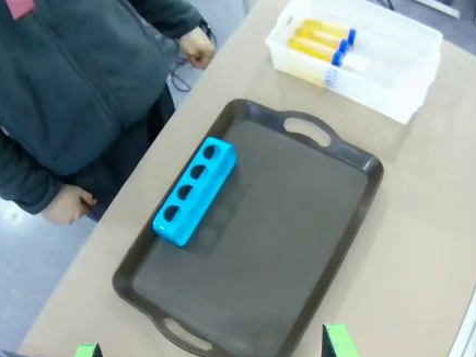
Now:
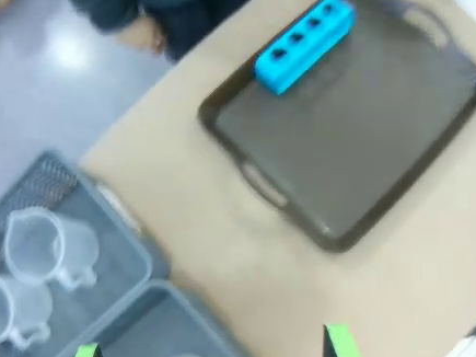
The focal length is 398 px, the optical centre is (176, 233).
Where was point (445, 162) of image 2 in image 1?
[356, 258]
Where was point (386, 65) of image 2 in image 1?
[277, 185]
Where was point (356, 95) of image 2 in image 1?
[254, 225]
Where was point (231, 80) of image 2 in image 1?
[135, 246]
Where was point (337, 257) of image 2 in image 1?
out of view
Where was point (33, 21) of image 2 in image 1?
out of view
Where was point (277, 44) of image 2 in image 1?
[168, 201]
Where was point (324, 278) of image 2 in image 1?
out of view
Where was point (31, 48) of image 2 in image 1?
out of view
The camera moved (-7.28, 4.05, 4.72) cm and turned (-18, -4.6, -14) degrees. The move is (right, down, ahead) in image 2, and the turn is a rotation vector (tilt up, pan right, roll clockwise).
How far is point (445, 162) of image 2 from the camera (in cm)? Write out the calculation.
In image 1: (356, 258)
Lens distortion: too large to triangulate
Depth: about 47.3 cm
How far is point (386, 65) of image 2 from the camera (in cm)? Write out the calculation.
In image 1: (277, 185)
Lens distortion: too large to triangulate
Depth: about 50.0 cm
